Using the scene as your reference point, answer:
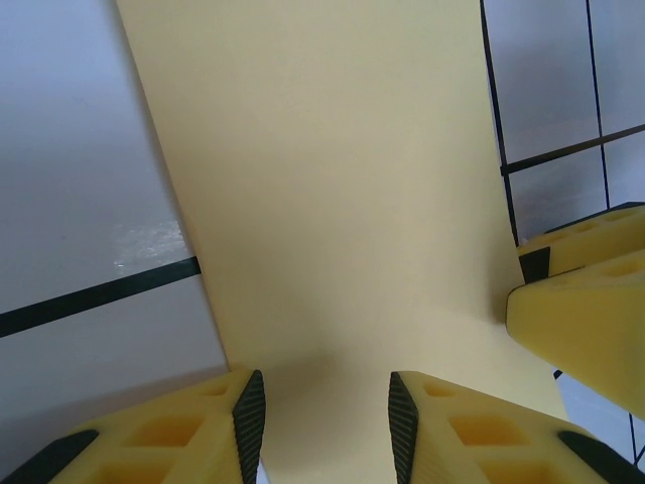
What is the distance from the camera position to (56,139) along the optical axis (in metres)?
0.073

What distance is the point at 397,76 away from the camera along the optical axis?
124 millimetres

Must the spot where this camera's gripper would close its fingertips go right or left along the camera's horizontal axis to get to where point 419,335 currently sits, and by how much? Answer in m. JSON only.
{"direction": "right", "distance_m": 0.031}

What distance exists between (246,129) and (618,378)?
10.7cm

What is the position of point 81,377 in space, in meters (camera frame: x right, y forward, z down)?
(-0.046, 0.076, 0.026)

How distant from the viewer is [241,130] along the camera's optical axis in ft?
0.309

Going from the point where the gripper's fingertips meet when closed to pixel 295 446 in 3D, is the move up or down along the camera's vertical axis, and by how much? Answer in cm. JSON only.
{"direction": "down", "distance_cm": 1.9}

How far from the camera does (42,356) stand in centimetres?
7.2

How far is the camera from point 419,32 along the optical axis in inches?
5.11

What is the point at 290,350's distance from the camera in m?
0.103

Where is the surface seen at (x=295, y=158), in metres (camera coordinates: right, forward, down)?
(-0.006, 0.103, -0.022)

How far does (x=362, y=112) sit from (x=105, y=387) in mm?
94

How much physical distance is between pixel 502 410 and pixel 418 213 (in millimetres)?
71

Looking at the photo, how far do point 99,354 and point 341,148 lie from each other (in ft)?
0.251

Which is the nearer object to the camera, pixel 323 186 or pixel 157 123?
pixel 157 123

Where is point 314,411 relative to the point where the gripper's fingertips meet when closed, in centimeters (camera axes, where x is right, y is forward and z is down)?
(-0.3, 1.4, 1.1)

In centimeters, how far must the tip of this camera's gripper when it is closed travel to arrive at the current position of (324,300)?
2.4

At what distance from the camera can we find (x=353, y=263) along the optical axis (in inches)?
4.48

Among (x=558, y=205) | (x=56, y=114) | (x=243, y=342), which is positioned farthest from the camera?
(x=558, y=205)

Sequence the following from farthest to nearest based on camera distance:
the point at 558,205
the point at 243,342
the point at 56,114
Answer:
the point at 558,205, the point at 243,342, the point at 56,114

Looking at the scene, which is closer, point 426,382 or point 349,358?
point 426,382

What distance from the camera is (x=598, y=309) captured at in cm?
9.7

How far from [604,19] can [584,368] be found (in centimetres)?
21.1

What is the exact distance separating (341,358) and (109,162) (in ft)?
0.248

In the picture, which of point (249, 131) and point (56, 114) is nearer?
point (56, 114)

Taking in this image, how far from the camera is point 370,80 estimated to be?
0.117 m

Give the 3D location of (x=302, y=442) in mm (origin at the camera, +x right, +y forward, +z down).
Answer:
(-5, 105, 52)
